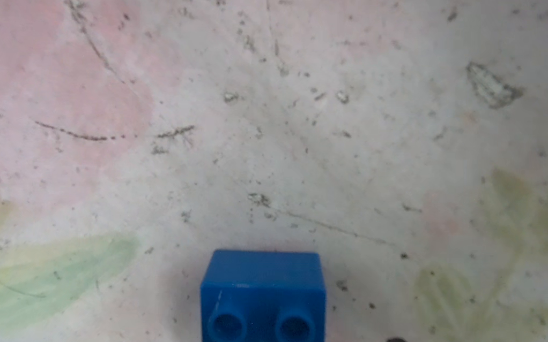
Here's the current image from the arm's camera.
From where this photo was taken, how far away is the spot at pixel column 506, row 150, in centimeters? Maybe 10.1 centimeters.
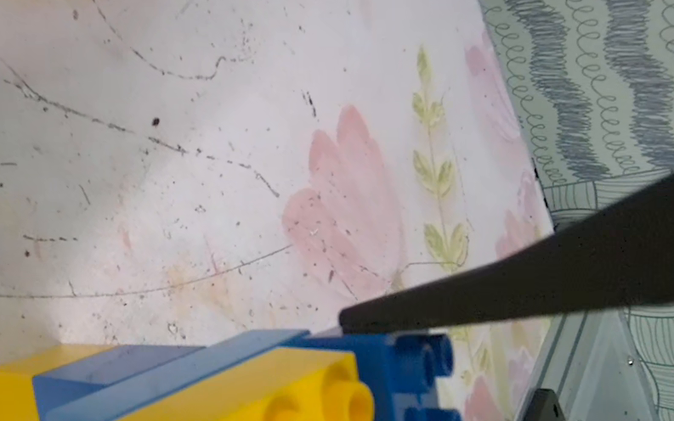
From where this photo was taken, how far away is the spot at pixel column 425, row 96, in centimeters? Maybe 43.0 centimeters.
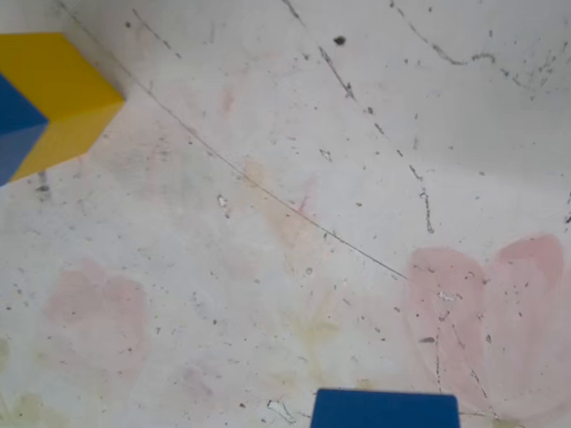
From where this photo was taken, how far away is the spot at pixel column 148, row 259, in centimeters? Maybe 21.7 centimeters.
